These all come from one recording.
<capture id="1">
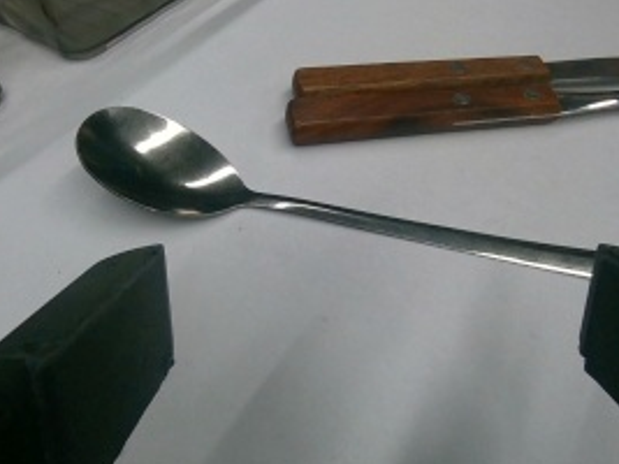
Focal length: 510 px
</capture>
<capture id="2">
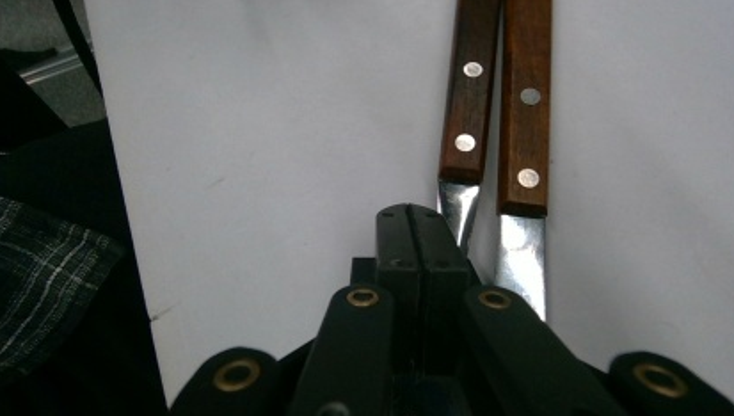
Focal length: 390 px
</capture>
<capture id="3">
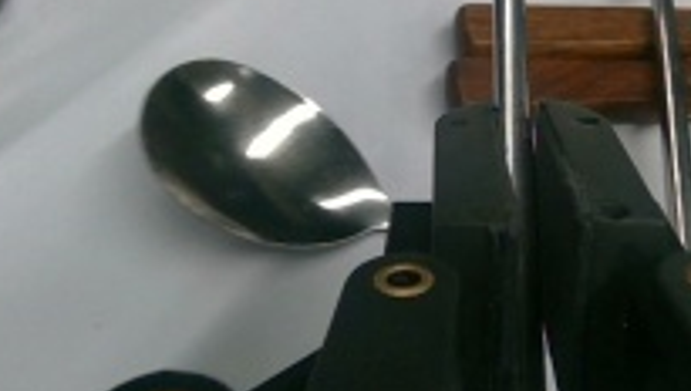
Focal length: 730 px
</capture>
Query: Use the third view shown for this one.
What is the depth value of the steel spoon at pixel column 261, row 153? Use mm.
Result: 150mm
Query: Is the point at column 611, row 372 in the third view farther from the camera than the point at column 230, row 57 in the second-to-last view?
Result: no
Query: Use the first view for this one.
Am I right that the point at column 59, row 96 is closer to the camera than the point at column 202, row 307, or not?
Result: no
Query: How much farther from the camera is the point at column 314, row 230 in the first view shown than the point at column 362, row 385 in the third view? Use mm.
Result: 97mm
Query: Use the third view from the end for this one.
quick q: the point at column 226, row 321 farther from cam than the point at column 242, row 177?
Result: no
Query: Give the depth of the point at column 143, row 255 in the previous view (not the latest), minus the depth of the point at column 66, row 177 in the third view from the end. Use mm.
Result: -49mm
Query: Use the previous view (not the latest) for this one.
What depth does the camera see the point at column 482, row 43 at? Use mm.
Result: 124mm
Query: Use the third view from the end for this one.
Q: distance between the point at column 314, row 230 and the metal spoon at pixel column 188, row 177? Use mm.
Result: 42mm
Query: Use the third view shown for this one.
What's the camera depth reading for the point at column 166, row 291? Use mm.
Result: 152mm
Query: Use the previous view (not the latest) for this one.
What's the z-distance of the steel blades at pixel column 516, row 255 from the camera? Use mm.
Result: 105mm
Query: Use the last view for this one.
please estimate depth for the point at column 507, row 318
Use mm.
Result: 80mm
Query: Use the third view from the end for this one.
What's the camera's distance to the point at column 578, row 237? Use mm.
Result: 155mm
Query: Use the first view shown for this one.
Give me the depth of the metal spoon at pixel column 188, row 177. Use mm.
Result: 157mm
